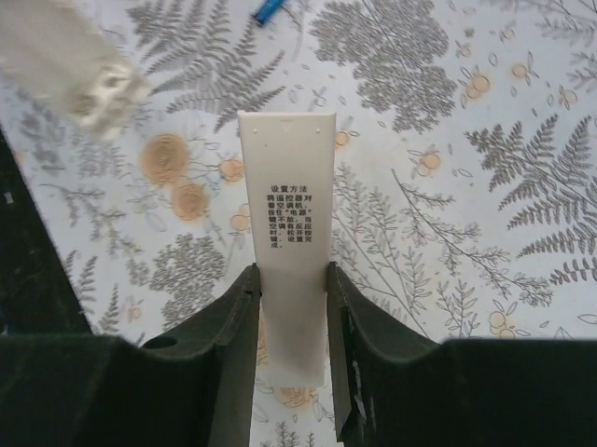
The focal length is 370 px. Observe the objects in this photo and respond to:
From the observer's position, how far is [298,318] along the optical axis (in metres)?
0.162

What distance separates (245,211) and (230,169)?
0.034 metres

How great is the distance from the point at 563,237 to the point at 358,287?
125 mm

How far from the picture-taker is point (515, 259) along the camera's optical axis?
0.219m

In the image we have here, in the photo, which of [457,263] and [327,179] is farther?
[457,263]

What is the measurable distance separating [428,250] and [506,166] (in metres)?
0.071

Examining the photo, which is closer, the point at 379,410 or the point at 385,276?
the point at 379,410

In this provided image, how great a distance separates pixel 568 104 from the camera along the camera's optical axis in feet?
0.731

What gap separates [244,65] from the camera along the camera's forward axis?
0.273 metres

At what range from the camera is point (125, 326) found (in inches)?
10.50

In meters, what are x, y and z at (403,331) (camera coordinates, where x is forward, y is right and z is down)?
(0.082, 0.024, 0.024)

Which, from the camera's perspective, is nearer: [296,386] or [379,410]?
[379,410]

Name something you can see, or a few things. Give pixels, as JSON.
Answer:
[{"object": "blue battery", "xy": [268, 10]}]

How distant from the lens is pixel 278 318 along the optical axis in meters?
0.161

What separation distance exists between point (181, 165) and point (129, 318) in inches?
4.71

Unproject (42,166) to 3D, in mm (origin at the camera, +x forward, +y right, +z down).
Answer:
(300, -212, -51)

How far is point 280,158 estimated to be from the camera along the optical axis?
0.407 feet

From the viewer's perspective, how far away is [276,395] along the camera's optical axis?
0.238 meters
